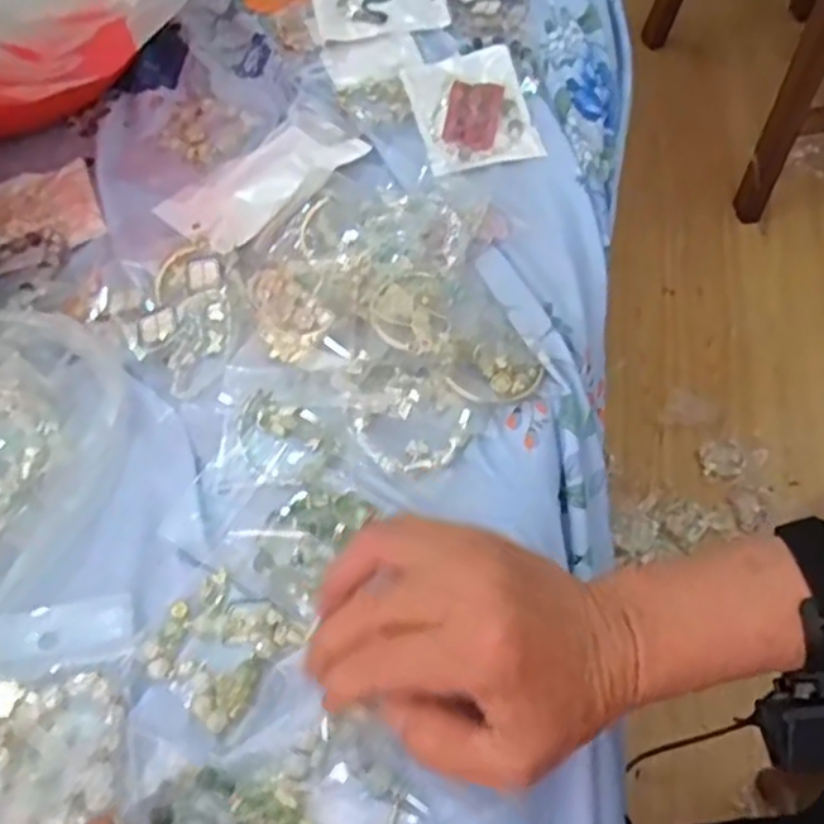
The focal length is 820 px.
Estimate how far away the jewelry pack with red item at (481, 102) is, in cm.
56.0
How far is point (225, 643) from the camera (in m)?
0.366
